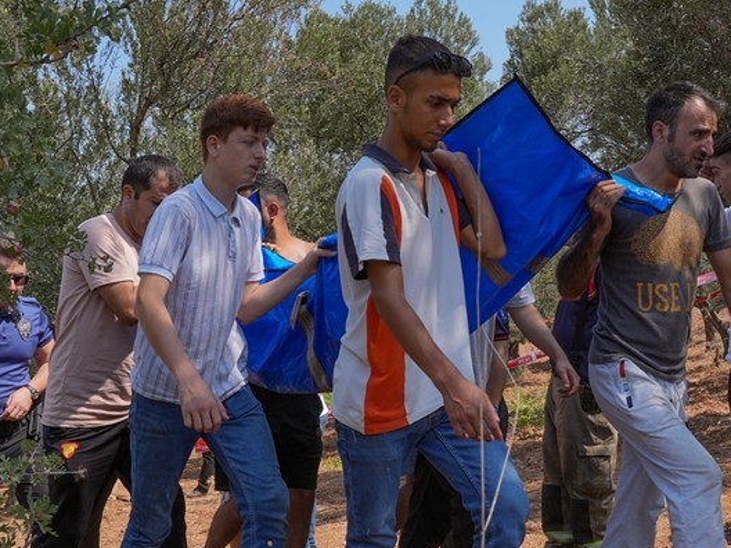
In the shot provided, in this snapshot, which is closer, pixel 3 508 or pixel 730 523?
pixel 3 508

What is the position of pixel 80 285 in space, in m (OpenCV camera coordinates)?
(-1.20, 0.05, 5.54)

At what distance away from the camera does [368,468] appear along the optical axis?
4.14m

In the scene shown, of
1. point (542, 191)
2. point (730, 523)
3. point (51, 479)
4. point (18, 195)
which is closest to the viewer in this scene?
point (18, 195)

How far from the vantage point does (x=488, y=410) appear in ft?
12.6

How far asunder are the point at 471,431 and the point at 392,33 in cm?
2157

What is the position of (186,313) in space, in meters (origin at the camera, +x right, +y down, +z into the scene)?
(-0.65, 0.14, 4.71)

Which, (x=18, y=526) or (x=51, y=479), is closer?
(x=18, y=526)

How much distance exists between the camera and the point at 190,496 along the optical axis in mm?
12933

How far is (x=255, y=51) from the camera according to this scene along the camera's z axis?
46.6 ft

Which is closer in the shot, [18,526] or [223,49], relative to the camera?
[18,526]

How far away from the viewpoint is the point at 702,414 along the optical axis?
49.0 feet

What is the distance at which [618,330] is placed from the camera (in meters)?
4.78

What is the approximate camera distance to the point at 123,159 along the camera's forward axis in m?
13.8

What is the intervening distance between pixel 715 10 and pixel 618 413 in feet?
26.8

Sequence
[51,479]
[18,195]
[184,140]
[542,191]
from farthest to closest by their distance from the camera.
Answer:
[184,140] > [51,479] > [542,191] > [18,195]

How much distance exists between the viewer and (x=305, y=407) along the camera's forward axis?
19.1ft

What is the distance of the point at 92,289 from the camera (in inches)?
216

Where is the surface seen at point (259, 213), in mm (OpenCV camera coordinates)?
(-416, -240, 5105)

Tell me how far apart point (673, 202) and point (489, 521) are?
155 cm

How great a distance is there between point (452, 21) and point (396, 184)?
22.9m

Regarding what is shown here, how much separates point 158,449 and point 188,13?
973 cm

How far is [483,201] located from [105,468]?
2.21 meters
